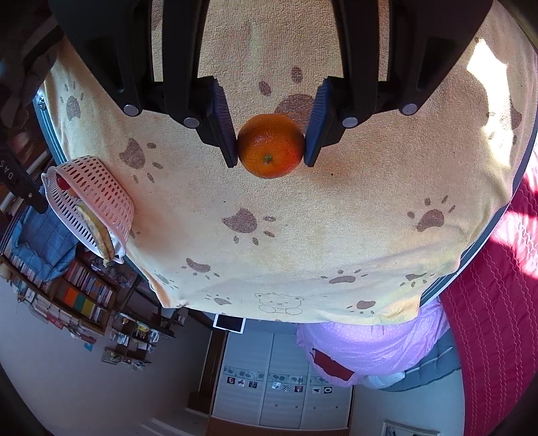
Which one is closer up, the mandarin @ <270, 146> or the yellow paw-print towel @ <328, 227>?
the mandarin

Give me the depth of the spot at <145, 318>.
2006 millimeters

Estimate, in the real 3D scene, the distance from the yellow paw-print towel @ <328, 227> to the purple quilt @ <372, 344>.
947 millimeters

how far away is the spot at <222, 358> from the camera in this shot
3008 millimeters

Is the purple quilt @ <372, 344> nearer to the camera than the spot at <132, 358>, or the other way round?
the purple quilt @ <372, 344>

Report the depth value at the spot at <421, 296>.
360 millimeters

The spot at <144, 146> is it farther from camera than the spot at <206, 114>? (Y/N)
Y

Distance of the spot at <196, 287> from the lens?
406 millimeters

